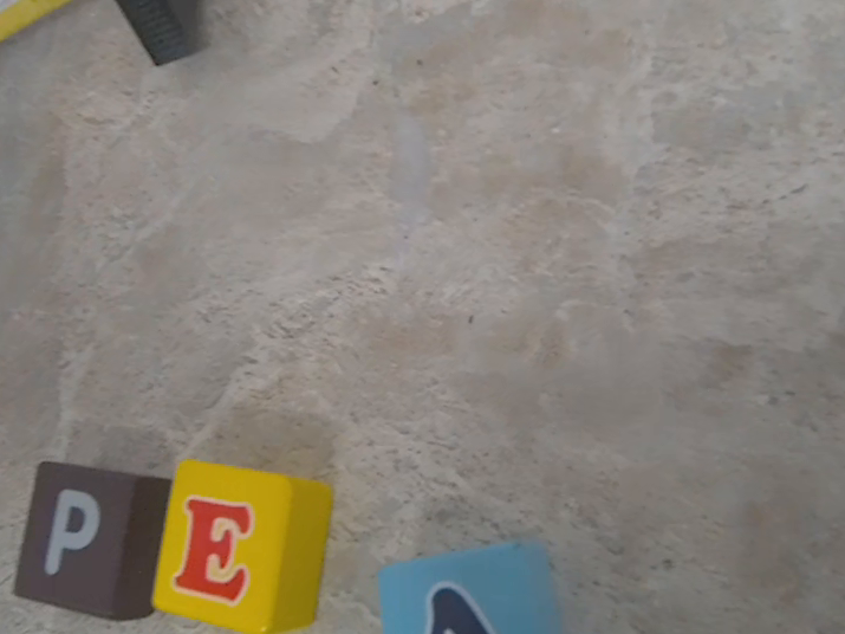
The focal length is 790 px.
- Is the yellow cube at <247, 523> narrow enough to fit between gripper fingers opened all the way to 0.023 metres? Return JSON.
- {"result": false}
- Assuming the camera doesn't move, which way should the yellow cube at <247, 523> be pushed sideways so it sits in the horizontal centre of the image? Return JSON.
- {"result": "right"}
